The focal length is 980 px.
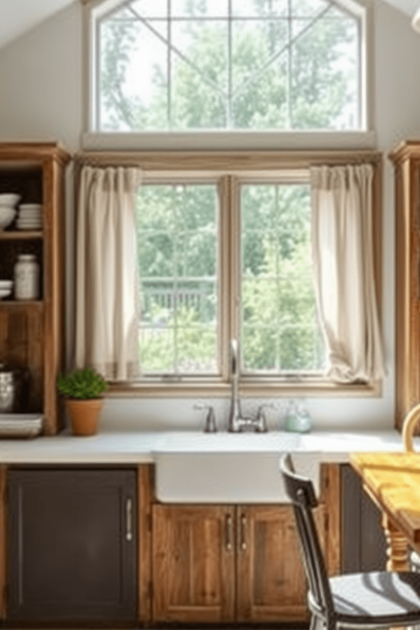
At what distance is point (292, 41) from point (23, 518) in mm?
2661

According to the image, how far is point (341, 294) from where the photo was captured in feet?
15.5

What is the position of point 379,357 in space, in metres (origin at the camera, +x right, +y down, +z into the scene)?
(0.81, 0.20, 4.70)

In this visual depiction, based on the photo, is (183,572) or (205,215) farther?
(205,215)

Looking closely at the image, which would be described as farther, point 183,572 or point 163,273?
point 163,273

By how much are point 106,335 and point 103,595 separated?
124 cm

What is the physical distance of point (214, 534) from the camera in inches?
163

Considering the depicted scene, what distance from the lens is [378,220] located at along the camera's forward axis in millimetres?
4796

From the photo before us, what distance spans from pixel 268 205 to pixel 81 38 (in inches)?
49.1

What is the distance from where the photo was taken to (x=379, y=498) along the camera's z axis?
2.99m

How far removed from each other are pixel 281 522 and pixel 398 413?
947mm

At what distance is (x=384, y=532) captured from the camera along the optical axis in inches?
159

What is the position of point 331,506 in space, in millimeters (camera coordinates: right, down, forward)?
(516, 812, 4164)

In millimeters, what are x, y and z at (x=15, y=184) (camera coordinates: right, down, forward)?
(-949, -637, 4830)

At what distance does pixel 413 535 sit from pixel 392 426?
2379 millimetres

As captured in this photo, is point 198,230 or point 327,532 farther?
point 198,230

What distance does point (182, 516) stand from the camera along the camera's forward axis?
4149 mm

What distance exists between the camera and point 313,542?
2790 mm

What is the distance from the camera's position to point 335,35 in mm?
4954

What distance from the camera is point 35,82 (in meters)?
4.89

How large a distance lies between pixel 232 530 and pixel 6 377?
4.30 ft
